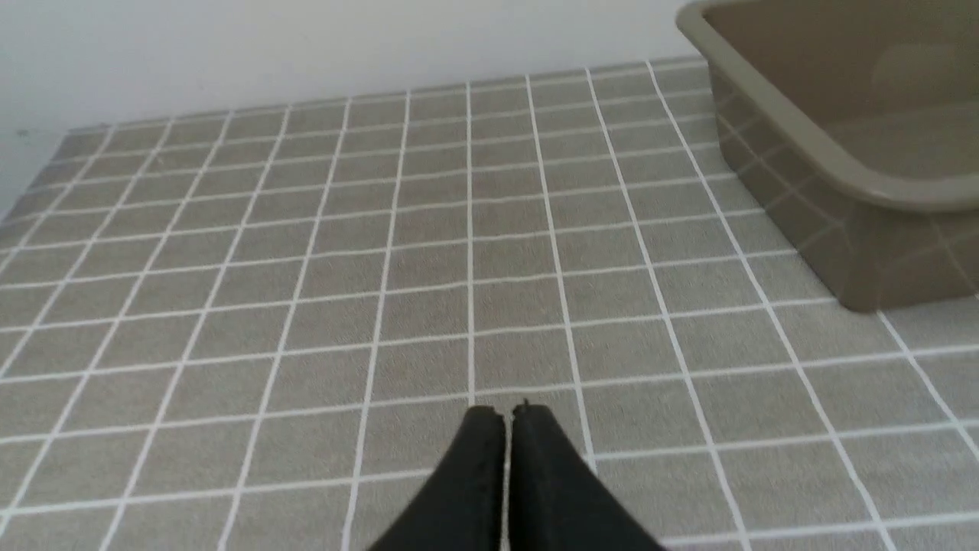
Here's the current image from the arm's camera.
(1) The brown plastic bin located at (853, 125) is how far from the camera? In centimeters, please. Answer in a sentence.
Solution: In this image, the depth of the brown plastic bin located at (853, 125) is roughly 44.8 cm.
